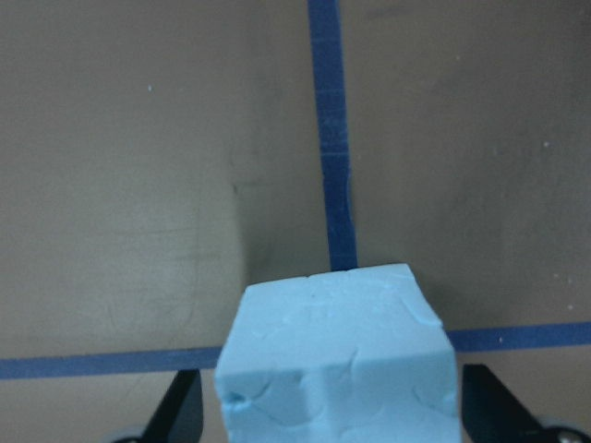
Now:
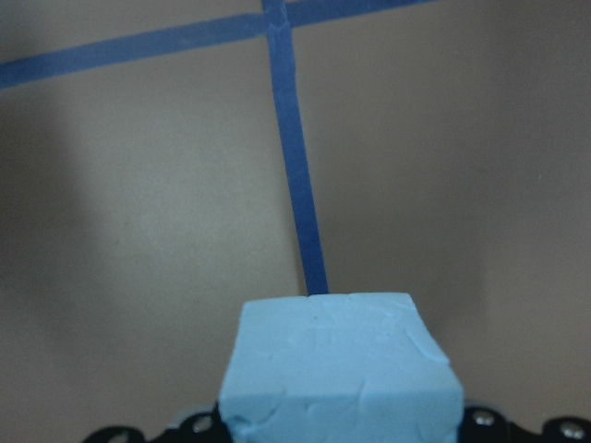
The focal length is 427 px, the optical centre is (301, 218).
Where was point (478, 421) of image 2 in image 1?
on the gripper
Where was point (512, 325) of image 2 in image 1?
out of view
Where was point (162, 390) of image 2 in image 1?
out of view
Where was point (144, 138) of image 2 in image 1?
out of view
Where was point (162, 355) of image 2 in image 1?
out of view
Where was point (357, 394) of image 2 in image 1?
moved
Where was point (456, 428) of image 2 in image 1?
on the gripper
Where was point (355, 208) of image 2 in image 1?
out of view
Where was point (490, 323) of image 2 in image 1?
out of view
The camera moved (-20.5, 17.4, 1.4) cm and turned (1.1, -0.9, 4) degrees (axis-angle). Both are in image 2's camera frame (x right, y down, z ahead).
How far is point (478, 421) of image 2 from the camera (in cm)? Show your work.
In image 1: it moves with the camera, so can't triangulate
Estimated depth ≈ 10.6 cm
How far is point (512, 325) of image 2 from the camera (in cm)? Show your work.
In image 1: out of view, so can't triangulate
Estimated depth ≈ 20.4 cm
